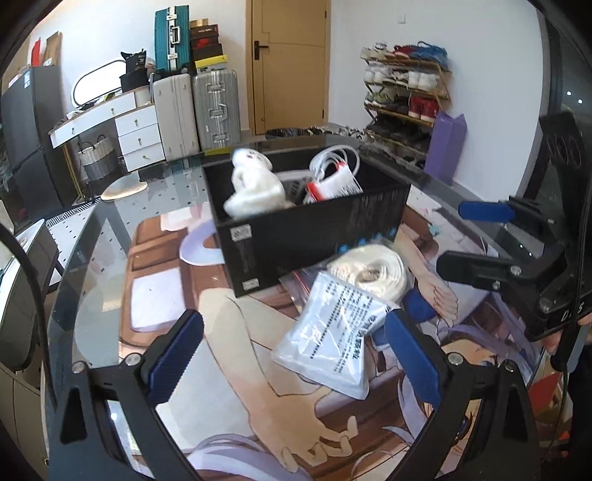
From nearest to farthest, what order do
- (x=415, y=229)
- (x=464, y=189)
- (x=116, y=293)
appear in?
(x=116, y=293) → (x=415, y=229) → (x=464, y=189)

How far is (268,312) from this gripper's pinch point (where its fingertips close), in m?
0.052

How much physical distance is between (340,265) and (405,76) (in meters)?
1.621

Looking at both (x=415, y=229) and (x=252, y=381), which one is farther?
(x=415, y=229)

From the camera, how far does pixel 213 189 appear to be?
23.2 centimetres

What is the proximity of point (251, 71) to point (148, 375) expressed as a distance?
8.097ft

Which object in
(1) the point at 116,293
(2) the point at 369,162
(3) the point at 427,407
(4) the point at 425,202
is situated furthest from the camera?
(4) the point at 425,202

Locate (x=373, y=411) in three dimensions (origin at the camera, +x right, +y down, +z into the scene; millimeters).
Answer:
(51, 108, 112)

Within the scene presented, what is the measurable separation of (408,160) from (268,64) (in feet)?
5.440

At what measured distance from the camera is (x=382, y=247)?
0.657ft

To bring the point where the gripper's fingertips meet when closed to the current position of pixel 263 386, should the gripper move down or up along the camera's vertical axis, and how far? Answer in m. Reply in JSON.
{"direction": "down", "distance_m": 0.058}

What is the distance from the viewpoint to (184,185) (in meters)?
0.363

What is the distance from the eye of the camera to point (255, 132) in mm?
2214

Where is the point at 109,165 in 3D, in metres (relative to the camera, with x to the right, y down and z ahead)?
(-1.534, -0.668, 1.326)

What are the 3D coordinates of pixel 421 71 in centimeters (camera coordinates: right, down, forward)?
(82.7, -114.1, 98.2)

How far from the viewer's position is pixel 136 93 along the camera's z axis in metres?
1.090

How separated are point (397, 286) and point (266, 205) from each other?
122 mm

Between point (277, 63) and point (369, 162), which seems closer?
point (369, 162)

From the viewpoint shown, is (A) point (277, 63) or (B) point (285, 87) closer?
(A) point (277, 63)

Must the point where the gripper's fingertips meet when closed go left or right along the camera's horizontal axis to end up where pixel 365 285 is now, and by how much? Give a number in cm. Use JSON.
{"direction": "right", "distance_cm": 5.6}

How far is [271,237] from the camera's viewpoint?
0.524 ft

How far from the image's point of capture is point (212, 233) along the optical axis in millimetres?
250

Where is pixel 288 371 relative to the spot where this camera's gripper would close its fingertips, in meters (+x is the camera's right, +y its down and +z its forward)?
(-0.004, 0.050, 0.007)

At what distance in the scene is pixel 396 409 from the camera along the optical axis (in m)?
0.112

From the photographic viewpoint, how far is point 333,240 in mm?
193

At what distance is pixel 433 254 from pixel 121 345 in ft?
1.076

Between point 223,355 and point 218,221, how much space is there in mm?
94
